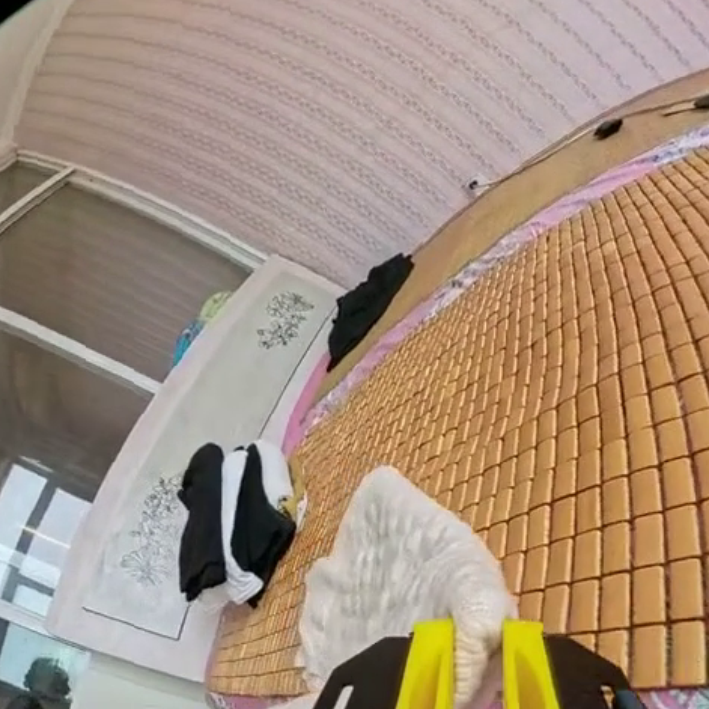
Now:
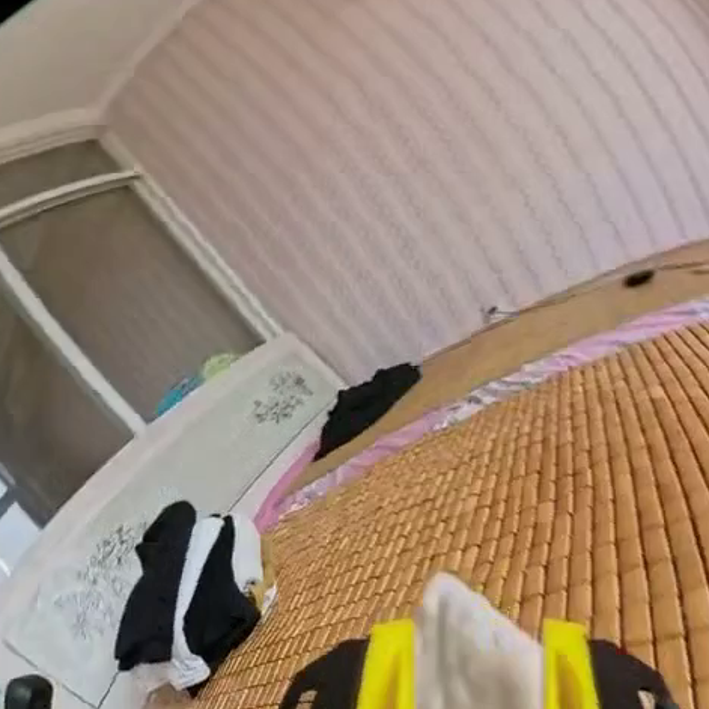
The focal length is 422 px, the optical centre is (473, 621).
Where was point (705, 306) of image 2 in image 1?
[668, 149]
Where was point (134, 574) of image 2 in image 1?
[182, 517]
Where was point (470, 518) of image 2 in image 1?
[450, 404]
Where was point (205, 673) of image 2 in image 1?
[259, 585]
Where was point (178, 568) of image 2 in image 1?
[217, 502]
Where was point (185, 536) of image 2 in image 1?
[217, 473]
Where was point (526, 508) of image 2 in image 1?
[493, 385]
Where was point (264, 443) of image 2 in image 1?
[276, 366]
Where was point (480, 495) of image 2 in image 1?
[459, 380]
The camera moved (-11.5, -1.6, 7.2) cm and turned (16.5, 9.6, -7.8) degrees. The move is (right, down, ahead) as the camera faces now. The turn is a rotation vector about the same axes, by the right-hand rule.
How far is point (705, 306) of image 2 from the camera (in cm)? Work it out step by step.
In image 1: (668, 149)
Lens distortion: too large to triangulate
Estimated depth ≈ 75.5 cm
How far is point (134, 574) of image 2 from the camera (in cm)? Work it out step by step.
In image 1: (182, 517)
Lens distortion: too large to triangulate
Estimated depth ≈ 116.0 cm
